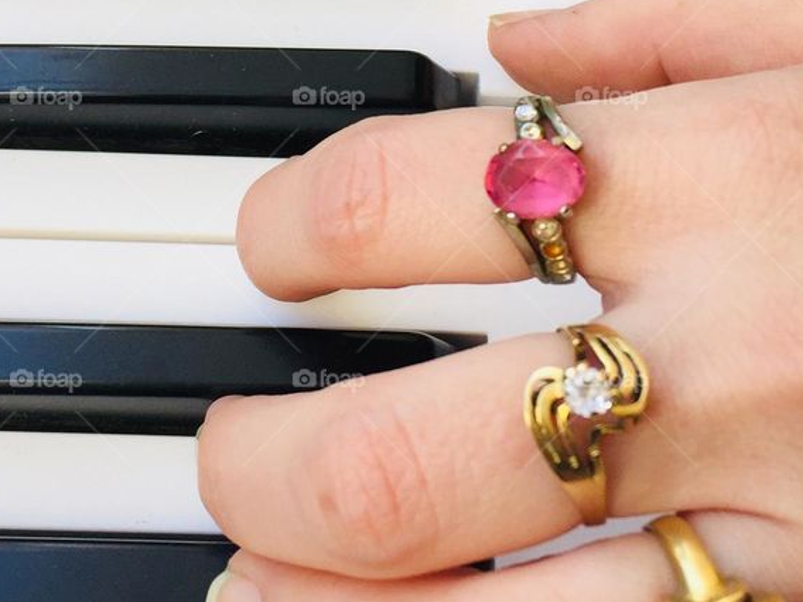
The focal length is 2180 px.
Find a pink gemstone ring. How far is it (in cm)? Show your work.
Location: (539, 187)
Endpoints: (533, 93), (544, 283)
Span in pixels = sqrt((544 - 533)^2 + (283 - 93)^2) = 190 px
Physical span: about 2.1 cm
Depth = focal length * physical span / span in pixels = 2180 * 2.1 / 190 = 24.1 cm
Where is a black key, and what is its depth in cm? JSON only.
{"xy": [60, 373], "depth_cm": 25.9}
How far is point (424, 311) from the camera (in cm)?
26.7
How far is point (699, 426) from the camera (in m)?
0.230
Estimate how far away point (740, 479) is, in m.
0.231
